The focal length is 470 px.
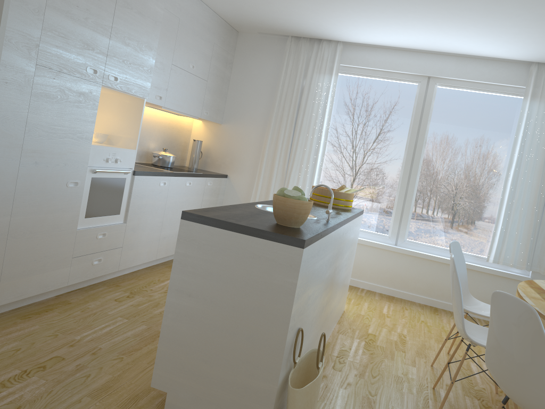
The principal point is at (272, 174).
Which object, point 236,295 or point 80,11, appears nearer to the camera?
point 236,295

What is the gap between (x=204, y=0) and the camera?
4.77m

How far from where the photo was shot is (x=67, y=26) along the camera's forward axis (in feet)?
9.55

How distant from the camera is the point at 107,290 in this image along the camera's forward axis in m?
3.71

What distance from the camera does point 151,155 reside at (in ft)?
17.0

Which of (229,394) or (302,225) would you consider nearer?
(229,394)

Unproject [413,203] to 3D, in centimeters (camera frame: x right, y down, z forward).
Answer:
(157, 32, 525)

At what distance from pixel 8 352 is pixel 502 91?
494 centimetres

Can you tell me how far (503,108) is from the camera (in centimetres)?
502

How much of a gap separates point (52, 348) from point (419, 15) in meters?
3.71

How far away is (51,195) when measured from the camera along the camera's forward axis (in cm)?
305

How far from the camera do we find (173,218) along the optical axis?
4.69 meters

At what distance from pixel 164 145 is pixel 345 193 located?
2386mm

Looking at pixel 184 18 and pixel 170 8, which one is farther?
pixel 184 18

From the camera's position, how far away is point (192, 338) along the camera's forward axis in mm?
2171

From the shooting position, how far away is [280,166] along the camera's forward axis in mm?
5545

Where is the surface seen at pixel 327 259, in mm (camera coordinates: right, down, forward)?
(321, 494, 2744)

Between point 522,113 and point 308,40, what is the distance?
95.8 inches

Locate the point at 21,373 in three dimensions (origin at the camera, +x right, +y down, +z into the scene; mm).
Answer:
(-1235, 978, 2318)

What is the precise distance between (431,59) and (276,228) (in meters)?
3.73

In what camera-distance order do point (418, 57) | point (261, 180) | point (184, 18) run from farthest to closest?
point (261, 180), point (418, 57), point (184, 18)

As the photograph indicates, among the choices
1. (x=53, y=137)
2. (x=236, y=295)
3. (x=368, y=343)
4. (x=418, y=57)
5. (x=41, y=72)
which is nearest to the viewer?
(x=236, y=295)

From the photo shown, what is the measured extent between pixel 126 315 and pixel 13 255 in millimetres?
857
